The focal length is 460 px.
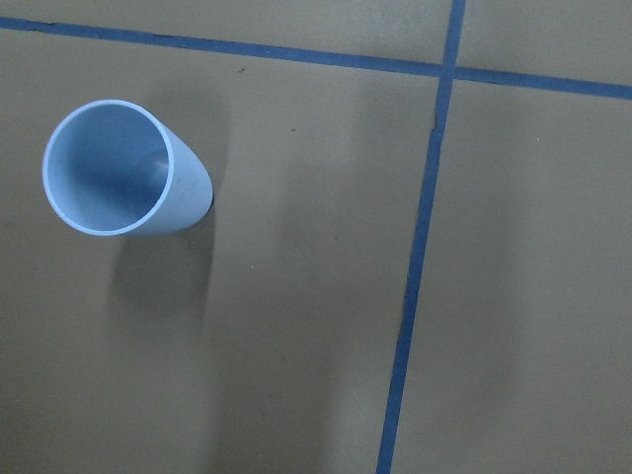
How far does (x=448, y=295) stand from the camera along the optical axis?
337 mm

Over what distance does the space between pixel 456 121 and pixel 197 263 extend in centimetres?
22.6

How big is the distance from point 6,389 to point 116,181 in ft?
0.655

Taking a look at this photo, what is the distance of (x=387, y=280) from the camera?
0.342 meters

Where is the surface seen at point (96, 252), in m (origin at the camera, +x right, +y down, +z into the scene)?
(-0.177, 0.014, 0.367)

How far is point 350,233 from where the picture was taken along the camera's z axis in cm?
34.7

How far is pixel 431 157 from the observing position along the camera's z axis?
1.126ft

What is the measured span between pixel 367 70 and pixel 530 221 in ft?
0.547

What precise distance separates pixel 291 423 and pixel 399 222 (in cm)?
17.1

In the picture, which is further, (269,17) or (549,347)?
(269,17)

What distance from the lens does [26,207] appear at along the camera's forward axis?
0.375m

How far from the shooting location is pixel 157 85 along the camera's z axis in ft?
1.213

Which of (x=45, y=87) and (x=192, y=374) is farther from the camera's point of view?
(x=45, y=87)

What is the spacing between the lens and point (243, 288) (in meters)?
0.353

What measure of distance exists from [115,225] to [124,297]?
83 mm

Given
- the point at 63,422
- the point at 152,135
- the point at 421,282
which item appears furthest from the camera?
the point at 63,422

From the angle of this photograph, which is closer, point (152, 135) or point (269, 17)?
point (152, 135)

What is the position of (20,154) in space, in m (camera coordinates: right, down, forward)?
(-0.247, -0.067, 0.379)

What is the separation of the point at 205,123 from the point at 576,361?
1.079 ft

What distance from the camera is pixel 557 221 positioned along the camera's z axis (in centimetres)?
33.2

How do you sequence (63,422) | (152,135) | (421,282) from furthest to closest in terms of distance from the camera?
(63,422) > (421,282) > (152,135)

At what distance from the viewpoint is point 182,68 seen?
0.368 meters

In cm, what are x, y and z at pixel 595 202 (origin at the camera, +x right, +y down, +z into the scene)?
(20.1, -2.4, 32.9)
